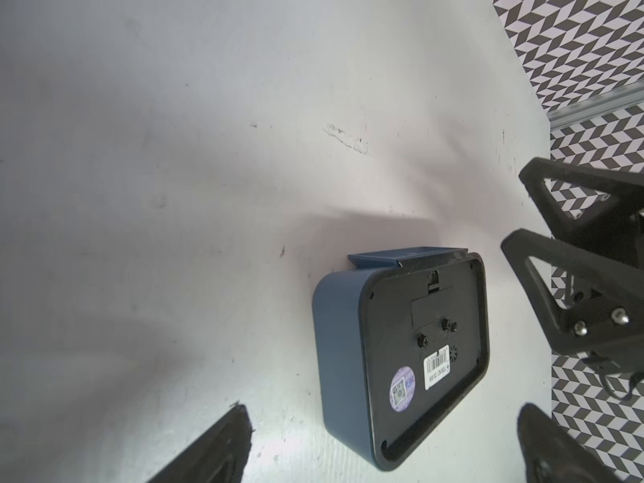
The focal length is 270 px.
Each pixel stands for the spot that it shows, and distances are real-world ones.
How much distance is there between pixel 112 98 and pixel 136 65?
0.017 m

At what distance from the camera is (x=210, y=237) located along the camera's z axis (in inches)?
5.29

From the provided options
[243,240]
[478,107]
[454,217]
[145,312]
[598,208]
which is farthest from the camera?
[478,107]

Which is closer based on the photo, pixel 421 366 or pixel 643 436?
pixel 421 366

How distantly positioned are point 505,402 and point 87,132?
1.701 ft

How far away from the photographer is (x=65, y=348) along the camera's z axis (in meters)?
0.104

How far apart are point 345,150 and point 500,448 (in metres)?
0.435

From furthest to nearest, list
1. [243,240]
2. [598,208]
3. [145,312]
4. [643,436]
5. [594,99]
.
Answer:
[594,99]
[643,436]
[598,208]
[243,240]
[145,312]

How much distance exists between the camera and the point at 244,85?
0.150 m

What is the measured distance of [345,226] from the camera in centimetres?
18.9

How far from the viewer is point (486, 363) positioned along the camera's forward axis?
21.4 centimetres

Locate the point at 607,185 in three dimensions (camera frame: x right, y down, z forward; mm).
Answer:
(188, -35, 155)

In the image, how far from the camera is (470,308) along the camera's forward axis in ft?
0.687

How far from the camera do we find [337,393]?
15.5 cm

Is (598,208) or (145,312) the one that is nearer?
(145,312)

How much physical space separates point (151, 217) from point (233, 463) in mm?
91

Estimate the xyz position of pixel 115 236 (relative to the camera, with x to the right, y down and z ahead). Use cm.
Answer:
(-7.7, -0.2, 11.4)

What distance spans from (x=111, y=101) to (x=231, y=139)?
0.044 metres

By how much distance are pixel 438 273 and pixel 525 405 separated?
10.6cm

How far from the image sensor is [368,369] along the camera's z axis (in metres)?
0.138

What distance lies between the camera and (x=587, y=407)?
0.533 m

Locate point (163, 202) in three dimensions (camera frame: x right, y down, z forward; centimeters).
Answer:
(-6.5, -1.5, 12.4)

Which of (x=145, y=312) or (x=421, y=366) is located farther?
(x=421, y=366)
